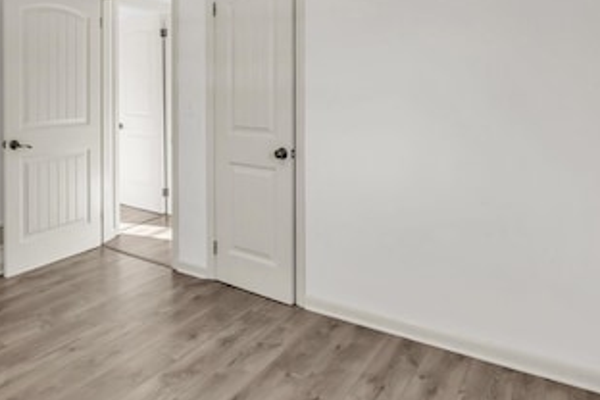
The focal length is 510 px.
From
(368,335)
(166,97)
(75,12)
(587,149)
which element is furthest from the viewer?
(166,97)

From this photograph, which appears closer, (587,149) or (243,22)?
(587,149)

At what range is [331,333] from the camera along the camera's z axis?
9.54ft

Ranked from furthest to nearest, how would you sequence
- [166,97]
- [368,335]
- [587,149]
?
[166,97], [368,335], [587,149]

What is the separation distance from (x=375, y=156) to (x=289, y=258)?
84 cm

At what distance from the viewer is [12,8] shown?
3.05 metres

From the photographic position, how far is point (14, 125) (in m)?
3.21

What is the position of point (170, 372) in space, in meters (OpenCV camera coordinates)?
(-0.62, 0.78, 2.44)

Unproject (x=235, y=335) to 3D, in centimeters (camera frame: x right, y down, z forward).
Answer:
(-36, 70, 282)

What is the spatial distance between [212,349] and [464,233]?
4.51 ft

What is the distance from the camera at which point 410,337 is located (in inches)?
114

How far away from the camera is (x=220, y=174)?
3383mm

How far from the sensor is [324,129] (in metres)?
2.93

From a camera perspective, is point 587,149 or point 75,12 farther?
point 75,12

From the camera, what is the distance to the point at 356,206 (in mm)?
2918

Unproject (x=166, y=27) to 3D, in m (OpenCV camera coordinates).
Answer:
(-1.38, -1.77, 4.87)

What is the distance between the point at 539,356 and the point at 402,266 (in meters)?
0.69

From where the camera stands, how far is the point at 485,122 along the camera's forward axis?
2511 millimetres

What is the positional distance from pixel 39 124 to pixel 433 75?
8.72ft

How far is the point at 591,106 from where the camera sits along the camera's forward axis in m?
2.30

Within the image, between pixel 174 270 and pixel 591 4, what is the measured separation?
2.92 m

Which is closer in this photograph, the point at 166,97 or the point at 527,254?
the point at 527,254
